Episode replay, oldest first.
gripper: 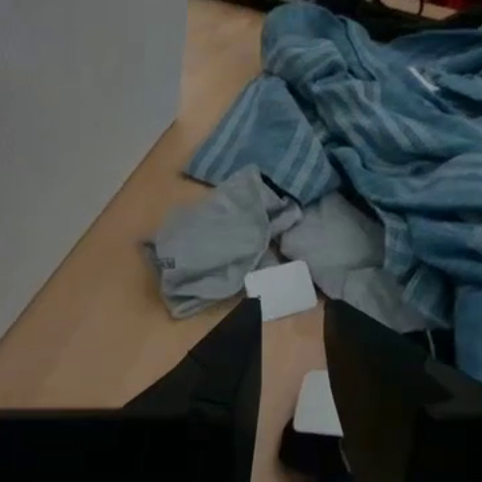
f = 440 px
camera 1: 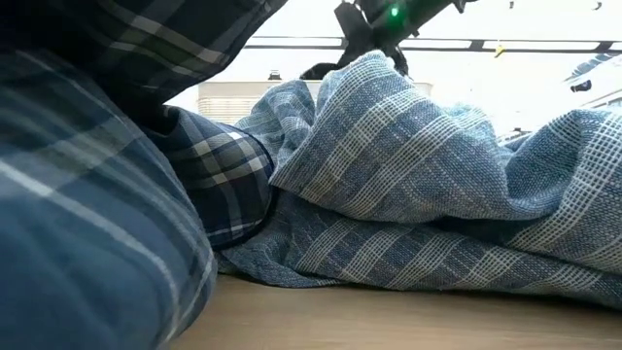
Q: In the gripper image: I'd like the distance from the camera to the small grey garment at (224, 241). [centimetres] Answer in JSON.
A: {"value_cm": 31.1}
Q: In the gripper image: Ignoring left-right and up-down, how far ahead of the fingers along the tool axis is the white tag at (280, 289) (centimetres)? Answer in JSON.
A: {"value_cm": 18.0}
